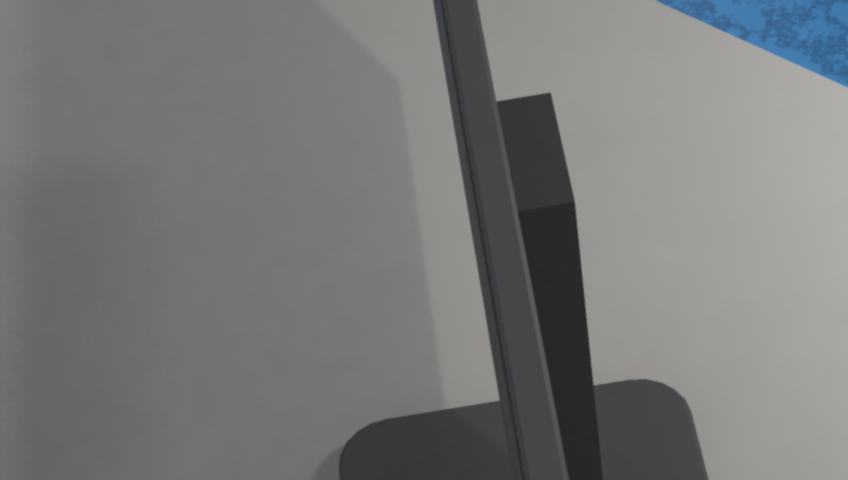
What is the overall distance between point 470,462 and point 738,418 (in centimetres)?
13.0

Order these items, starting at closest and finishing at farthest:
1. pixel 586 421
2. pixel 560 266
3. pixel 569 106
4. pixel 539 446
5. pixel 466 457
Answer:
1. pixel 539 446
2. pixel 560 266
3. pixel 586 421
4. pixel 466 457
5. pixel 569 106

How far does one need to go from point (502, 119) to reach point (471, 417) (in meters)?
0.284

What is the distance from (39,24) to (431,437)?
1.392 ft

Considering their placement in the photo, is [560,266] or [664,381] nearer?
[560,266]

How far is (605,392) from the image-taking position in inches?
37.08

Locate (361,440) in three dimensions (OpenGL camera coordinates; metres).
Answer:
(-0.030, -0.096, -0.941)

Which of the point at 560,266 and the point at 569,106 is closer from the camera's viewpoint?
the point at 560,266

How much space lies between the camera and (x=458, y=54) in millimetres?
448

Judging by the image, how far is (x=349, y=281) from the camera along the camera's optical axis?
1.025 m

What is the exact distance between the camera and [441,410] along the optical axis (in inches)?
37.29

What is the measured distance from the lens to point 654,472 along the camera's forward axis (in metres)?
0.906

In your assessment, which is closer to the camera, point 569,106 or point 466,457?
point 466,457

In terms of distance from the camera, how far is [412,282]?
1.019 meters

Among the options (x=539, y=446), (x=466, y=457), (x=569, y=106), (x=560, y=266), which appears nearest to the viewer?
(x=539, y=446)

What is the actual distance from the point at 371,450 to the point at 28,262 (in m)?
0.246

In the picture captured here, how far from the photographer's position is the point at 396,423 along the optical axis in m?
0.945

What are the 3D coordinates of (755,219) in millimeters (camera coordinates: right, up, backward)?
(172, 11, -1019)

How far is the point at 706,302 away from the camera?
985mm

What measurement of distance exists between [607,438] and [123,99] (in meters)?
0.387

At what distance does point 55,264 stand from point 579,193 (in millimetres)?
286

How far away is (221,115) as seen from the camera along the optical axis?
112.6 cm

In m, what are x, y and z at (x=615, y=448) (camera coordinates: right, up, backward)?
(0.090, -0.098, -0.919)
